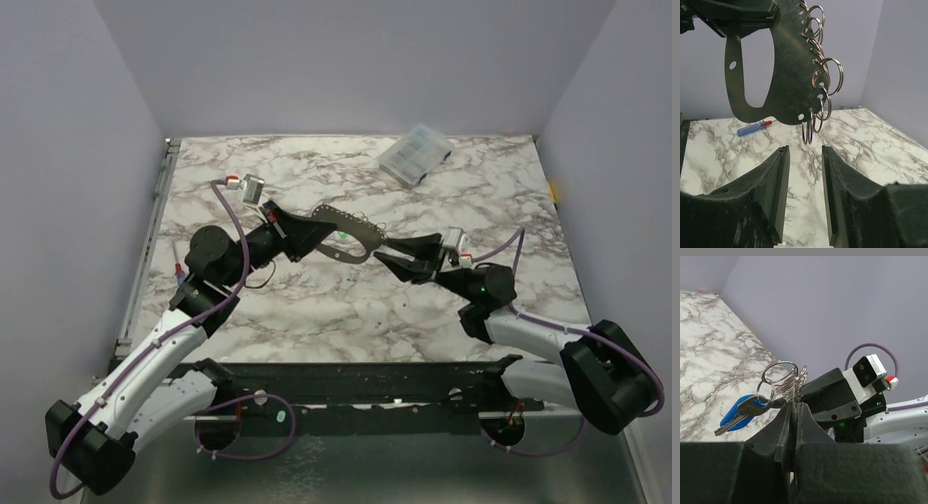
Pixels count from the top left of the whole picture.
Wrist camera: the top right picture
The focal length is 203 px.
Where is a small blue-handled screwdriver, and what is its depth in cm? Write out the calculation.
Pixel: (754, 127)
Edge pixels: (737, 133), (772, 121)
Size in the image = sqrt((772 - 737)^2 + (133 - 121)^2) = 37 px
Real size ≈ 12.4 cm
Distance from the camera = focal length * real size / size in the image = 203 * 12.4 / 37 = 68.0 cm
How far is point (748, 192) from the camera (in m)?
0.069
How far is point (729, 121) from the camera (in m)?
0.684
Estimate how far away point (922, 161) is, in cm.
61.1
